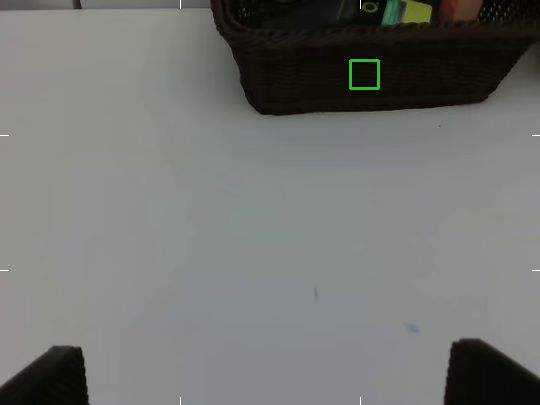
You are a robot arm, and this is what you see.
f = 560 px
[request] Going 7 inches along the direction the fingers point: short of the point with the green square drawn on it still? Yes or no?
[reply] yes
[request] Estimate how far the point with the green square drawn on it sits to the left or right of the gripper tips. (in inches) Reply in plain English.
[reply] 3.9 inches to the right, roughly.
